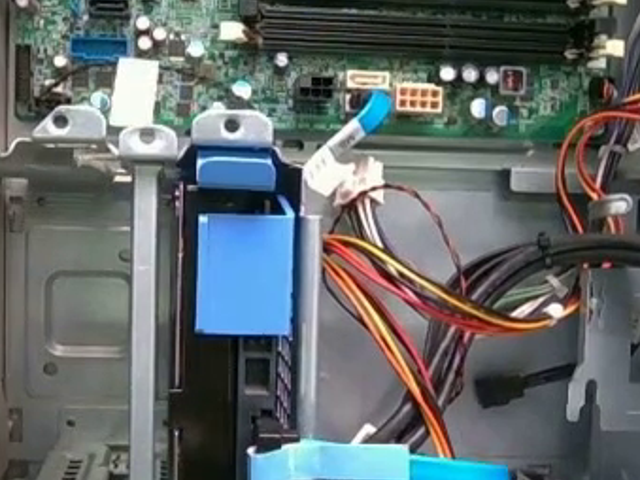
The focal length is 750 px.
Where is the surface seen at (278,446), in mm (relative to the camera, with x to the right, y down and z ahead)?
(-9, 44, 159)

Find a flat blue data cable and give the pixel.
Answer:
(386,471)

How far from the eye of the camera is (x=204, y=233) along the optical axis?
15.7cm

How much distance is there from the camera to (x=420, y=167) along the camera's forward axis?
1.055 ft

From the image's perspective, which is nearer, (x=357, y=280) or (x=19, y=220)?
(x=357, y=280)

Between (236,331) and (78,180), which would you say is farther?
(78,180)

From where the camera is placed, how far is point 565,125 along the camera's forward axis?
1.059 feet

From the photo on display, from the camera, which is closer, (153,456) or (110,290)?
(153,456)

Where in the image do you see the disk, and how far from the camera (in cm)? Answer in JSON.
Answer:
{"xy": [246, 267], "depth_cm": 16.0}

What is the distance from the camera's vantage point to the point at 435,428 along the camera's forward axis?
0.836 ft

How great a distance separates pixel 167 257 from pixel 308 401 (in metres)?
0.05

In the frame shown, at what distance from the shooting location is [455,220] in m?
0.33

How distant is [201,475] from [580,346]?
0.17 metres

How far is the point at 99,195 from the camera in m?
0.30

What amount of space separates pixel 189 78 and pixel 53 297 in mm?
106

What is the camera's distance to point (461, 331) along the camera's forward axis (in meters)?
0.27

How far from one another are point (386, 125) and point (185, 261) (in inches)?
6.51

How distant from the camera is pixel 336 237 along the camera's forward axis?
28.7 centimetres

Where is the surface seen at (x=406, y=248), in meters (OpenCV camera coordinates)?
(0.036, 0.004, 0.325)
